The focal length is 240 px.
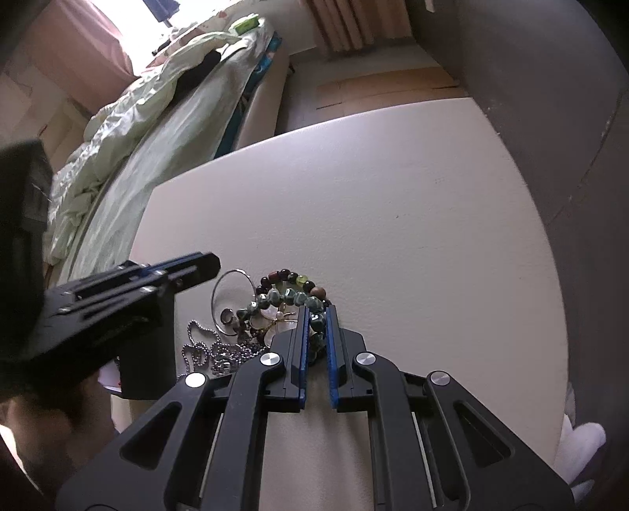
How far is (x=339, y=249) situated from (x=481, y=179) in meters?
0.119

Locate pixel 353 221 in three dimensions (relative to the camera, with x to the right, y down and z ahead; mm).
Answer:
(27, -22, 168)

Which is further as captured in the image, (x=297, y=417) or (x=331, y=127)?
(x=331, y=127)

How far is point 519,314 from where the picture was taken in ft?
0.327

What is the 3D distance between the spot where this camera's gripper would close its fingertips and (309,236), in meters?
0.067

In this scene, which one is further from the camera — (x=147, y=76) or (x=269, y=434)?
(x=147, y=76)

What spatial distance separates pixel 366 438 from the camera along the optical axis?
0.106m

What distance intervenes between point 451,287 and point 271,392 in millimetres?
113

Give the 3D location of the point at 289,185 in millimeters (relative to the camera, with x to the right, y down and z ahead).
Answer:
(-22, -58, 204)

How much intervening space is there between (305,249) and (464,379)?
0.135 metres

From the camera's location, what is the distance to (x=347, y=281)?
0.500 feet

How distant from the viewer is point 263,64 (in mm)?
781

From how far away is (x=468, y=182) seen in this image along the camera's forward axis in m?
0.144

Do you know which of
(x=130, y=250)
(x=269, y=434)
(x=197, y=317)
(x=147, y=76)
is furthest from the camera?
(x=147, y=76)

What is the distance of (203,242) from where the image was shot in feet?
0.712

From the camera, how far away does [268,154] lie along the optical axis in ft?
0.766

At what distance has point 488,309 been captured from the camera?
0.361 ft

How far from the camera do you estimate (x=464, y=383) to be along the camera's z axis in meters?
0.100

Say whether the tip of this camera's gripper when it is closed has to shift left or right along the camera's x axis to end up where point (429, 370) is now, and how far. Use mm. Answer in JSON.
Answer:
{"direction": "right", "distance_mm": 62}

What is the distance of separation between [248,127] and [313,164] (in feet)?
1.903

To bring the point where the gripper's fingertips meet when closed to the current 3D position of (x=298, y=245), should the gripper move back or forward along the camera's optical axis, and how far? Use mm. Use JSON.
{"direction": "forward", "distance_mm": 47}

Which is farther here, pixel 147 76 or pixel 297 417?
pixel 147 76

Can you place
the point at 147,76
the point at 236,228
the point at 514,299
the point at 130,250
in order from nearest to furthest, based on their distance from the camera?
1. the point at 514,299
2. the point at 236,228
3. the point at 130,250
4. the point at 147,76

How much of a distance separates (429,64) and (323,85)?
23.89 inches

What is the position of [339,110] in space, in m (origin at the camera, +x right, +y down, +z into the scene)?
(0.108, -0.621, 0.927)

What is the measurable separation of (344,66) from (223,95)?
0.970 metres

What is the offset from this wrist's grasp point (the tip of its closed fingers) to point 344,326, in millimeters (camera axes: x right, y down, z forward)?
(17, 8, 12)
